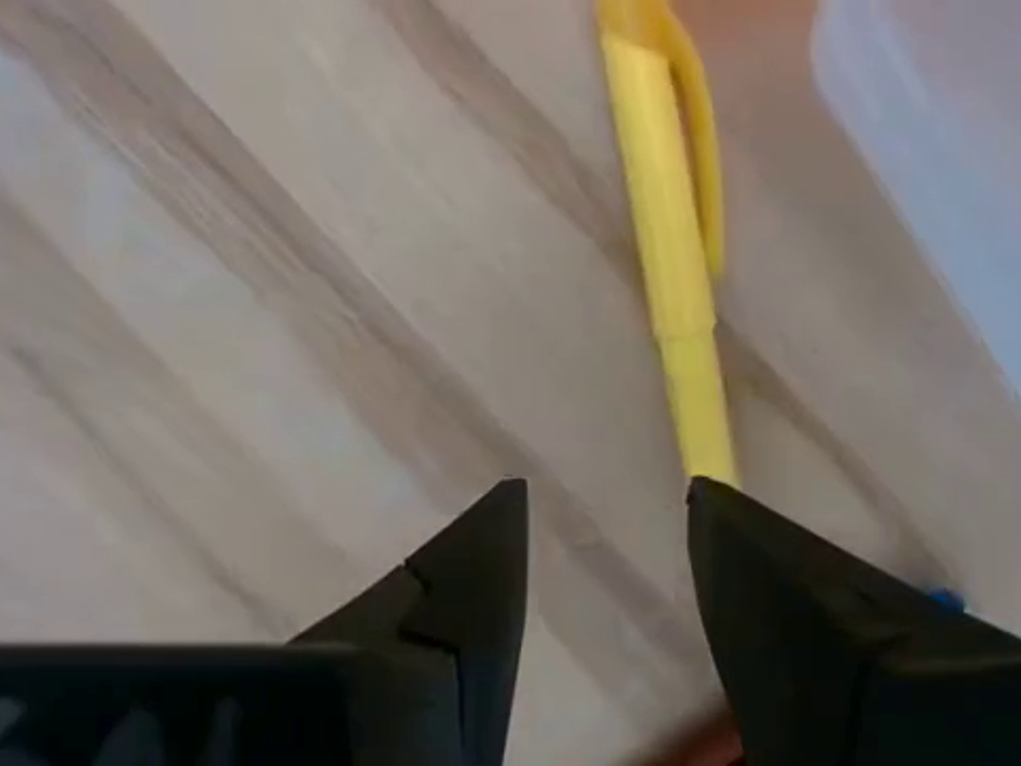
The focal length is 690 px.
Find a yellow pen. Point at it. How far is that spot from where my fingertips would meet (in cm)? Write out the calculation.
Where the fingertips would meet: at (608, 503), depth ≈ 10.9 cm
Yellow pen: at (671, 256), depth ≈ 12.4 cm
Forward = object depth - fingertip depth = 12.4 - 10.9 = 1.5 cm
Right of the fingertips ≈ 1.3 cm
Down from the fingertips ≈ -4.2 cm
Straight-line distance = √(forward² + right² + down²) = √(1.5² + 1.3² + (-4.2)²) = 4.6 cm
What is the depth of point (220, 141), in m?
0.136
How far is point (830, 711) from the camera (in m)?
0.065
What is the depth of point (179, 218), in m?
0.140
